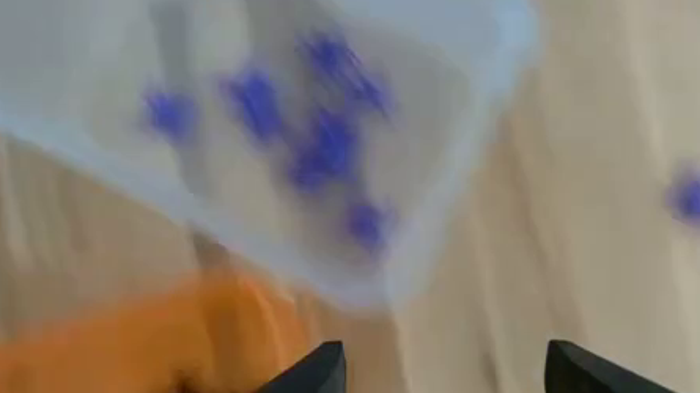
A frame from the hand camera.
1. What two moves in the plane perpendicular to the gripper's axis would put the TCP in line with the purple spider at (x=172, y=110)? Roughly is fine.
left 121 mm; up 44 mm
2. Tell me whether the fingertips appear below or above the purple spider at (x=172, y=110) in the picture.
below
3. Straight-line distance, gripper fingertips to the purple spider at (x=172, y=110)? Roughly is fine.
roughly 202 mm
